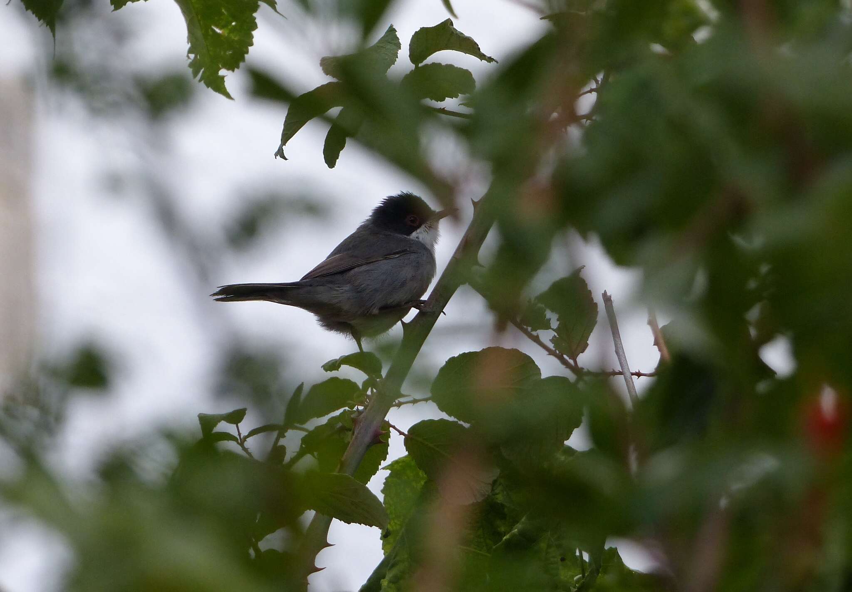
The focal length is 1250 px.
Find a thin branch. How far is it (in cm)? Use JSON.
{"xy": [401, 370], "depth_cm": 63.5}
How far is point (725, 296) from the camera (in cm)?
55.9
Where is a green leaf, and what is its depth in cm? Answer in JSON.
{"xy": [482, 382], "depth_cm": 60.3}
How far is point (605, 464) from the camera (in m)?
0.563
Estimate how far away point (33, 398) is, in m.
0.551
